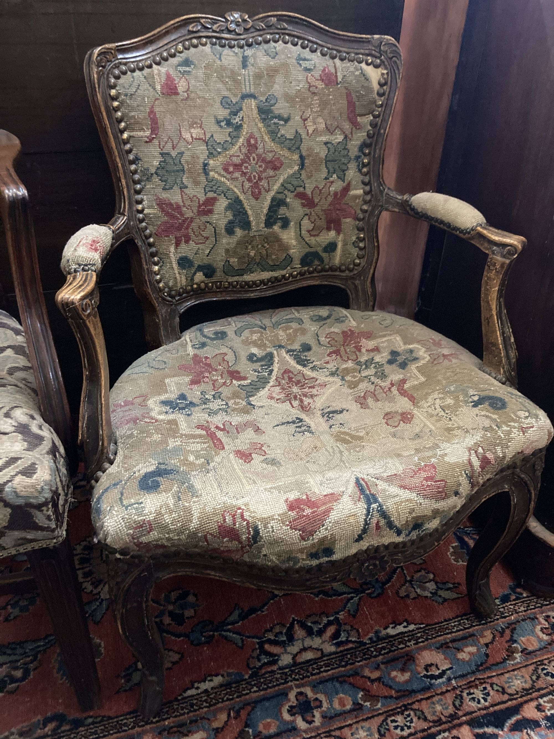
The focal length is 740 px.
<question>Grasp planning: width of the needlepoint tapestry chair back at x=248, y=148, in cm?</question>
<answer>46.6 cm</answer>
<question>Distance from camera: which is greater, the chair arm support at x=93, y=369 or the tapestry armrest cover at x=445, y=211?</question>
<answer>the tapestry armrest cover</answer>
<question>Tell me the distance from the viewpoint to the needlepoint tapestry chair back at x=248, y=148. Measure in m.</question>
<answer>1.287 m</answer>
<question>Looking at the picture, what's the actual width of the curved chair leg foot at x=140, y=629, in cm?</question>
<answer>5.0 cm</answer>
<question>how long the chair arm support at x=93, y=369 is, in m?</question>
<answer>0.293 m</answer>
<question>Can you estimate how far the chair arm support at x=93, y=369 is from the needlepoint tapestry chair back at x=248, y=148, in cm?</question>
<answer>49.4 cm</answer>
